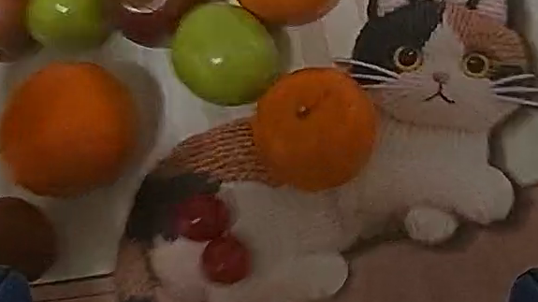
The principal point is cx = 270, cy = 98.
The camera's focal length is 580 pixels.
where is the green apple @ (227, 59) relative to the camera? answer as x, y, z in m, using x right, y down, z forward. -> (-0.021, -0.024, 0.300)
